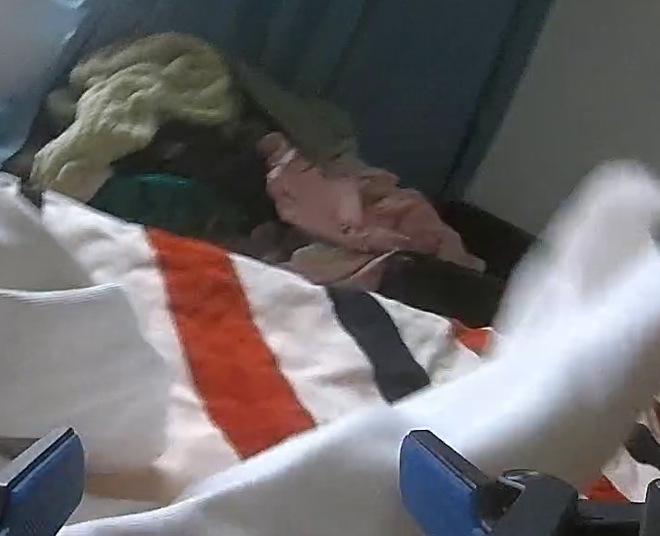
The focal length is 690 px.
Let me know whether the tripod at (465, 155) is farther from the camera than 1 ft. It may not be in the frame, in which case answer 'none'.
none

Where along the depth axis is the striped bed cover at (237, 336), counting from the camera? Measure in feet. It may not be in the frame, in which case answer 'none'.
2.0 ft

what depth is point (311, 21) at
Measure in feet.
6.1 ft

Could you estimate how much farther point (217, 17) is from the camera than point (38, 179)? Measure in feet.
1.4 ft

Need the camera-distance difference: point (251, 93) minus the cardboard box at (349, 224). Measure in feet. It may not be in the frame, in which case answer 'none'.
none

